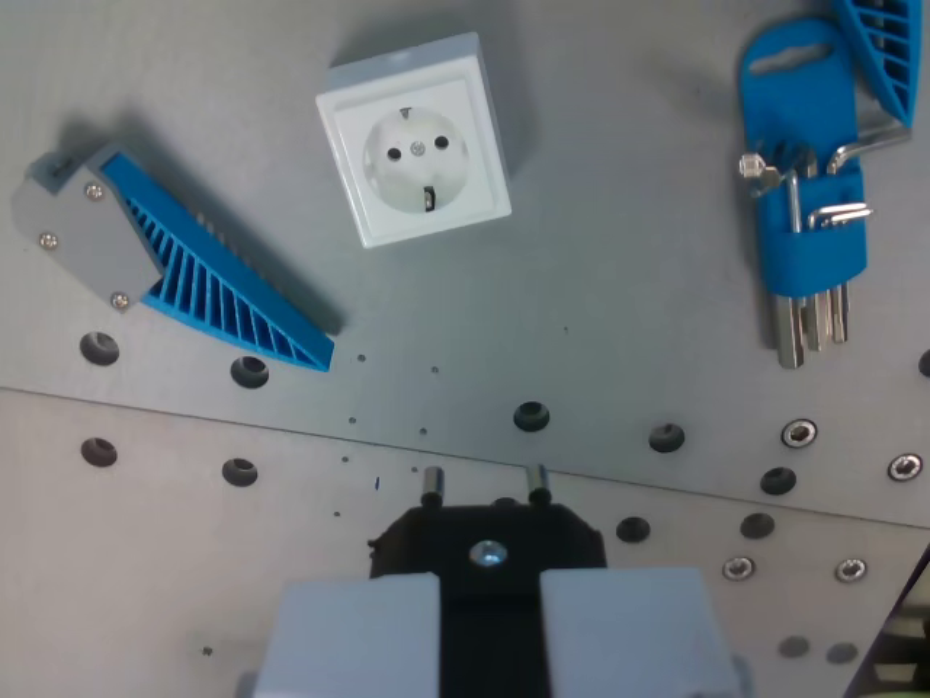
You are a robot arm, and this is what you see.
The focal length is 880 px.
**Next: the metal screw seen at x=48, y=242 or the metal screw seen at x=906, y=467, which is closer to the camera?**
The metal screw seen at x=48, y=242.

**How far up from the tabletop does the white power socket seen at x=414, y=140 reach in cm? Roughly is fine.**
Approx. 5 cm.

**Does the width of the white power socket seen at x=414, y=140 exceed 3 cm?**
Yep.

